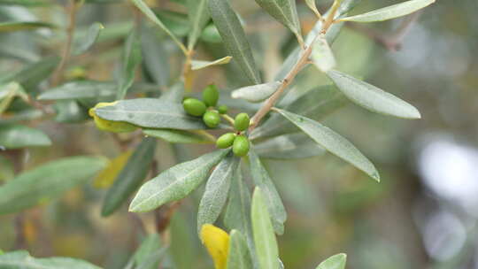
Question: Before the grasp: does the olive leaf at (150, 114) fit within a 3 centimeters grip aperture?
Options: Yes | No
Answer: Yes

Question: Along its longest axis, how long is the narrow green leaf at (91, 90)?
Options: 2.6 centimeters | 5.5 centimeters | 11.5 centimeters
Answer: 5.5 centimeters

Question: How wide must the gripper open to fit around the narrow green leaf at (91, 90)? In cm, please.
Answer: 1.1 centimeters

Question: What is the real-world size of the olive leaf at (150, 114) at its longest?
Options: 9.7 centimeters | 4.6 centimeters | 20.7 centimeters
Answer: 4.6 centimeters

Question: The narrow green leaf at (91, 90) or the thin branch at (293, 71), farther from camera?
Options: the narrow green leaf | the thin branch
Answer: the narrow green leaf

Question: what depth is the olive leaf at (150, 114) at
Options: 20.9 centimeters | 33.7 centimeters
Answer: 33.7 centimeters

